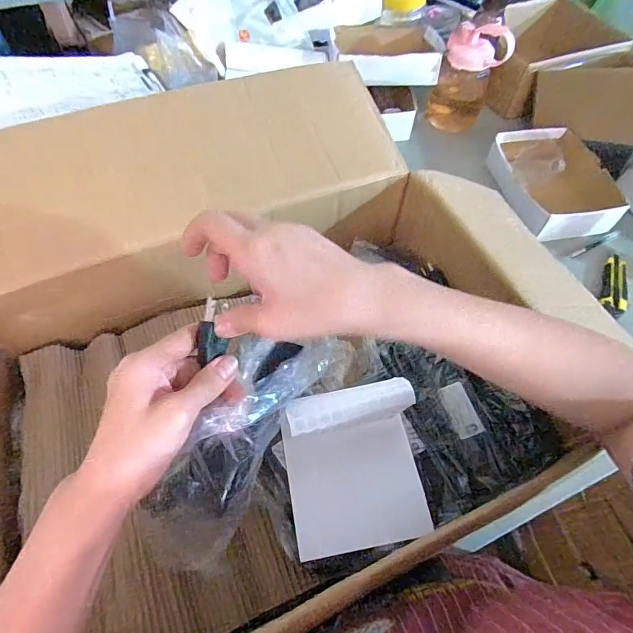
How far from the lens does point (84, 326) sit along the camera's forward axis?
0.512 meters

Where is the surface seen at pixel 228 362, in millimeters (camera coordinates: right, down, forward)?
(-69, 36, 323)

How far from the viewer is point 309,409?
1.246ft

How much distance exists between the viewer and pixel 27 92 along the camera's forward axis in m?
0.651

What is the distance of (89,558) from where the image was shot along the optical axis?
0.250 metres

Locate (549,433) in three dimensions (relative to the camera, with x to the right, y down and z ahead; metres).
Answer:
(0.236, 0.119, 0.419)

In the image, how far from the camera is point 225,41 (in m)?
0.891

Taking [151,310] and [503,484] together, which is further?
[151,310]

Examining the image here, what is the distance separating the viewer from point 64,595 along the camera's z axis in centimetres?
24.0

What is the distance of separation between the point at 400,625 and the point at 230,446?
6.77 inches

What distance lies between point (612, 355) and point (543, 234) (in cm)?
52.3

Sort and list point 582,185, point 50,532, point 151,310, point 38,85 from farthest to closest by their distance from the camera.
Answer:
1. point 582,185
2. point 38,85
3. point 151,310
4. point 50,532

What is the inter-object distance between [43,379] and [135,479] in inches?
11.82

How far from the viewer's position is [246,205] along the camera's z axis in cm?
50.0

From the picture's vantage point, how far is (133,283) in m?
0.505

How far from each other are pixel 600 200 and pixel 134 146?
0.838m

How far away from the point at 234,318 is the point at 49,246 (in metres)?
0.282

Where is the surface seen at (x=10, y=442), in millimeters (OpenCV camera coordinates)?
(-335, 138, 453)

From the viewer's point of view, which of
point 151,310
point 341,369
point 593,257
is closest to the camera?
point 341,369

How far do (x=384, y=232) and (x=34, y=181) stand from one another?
439 millimetres

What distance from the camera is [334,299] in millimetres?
267

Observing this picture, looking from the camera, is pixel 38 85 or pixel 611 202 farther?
pixel 611 202

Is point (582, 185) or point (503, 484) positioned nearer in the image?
point (503, 484)
